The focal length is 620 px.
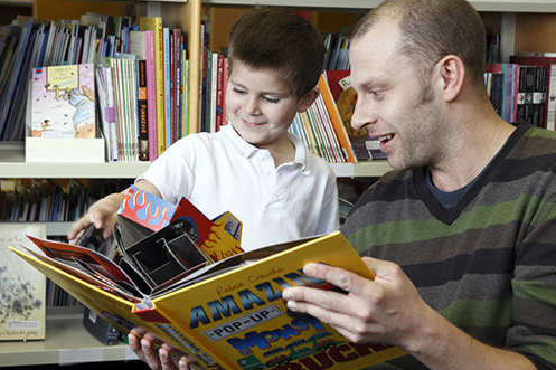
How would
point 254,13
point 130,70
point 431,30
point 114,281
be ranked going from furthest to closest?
point 130,70 > point 254,13 > point 431,30 > point 114,281

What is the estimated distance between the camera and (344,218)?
2043 millimetres

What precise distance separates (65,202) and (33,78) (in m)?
0.44

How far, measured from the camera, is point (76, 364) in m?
2.18

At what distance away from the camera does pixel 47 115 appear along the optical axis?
1812mm

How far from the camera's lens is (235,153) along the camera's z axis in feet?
4.82

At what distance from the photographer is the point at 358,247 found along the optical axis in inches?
44.6

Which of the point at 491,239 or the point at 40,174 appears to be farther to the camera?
the point at 40,174

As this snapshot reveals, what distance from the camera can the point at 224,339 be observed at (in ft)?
2.53

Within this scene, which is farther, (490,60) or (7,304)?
(490,60)

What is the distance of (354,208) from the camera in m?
1.19

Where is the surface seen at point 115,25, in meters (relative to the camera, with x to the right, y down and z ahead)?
(-0.51, -0.51, 1.99)

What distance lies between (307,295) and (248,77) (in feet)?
2.56

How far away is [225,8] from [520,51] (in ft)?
3.73

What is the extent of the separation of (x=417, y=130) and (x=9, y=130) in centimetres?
137

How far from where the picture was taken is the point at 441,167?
1.07 metres

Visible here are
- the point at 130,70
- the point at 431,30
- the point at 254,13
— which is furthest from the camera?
the point at 130,70

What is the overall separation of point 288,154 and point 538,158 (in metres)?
0.70

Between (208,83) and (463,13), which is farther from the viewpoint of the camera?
(208,83)

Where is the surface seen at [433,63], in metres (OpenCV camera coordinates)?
(0.25, -0.20, 1.02)

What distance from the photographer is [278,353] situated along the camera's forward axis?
0.82 metres

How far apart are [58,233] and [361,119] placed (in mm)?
1219

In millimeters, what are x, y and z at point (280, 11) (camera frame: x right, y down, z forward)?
(6, -419, 1510)
